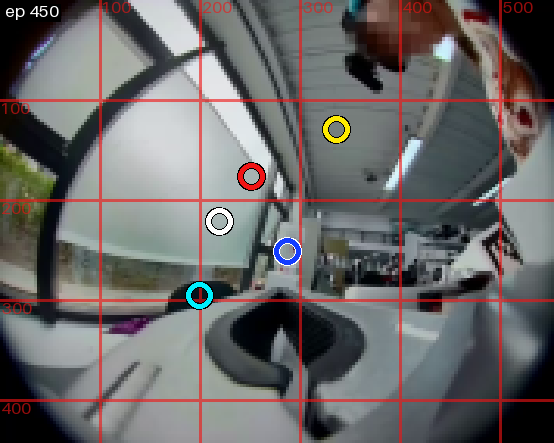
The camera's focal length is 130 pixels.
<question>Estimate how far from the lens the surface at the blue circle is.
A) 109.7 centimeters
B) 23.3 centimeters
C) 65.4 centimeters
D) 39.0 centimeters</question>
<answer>A</answer>
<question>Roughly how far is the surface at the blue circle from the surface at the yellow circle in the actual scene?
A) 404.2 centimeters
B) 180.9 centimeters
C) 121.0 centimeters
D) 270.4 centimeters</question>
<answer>B</answer>
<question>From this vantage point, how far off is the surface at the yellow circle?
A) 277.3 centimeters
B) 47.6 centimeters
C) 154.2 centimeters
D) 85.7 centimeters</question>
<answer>C</answer>
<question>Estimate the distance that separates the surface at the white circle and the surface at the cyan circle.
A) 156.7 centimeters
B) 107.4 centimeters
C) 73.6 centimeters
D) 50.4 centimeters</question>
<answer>C</answer>
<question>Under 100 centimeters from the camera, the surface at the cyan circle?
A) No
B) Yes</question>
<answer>B</answer>
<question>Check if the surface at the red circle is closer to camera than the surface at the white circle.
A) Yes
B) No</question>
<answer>B</answer>
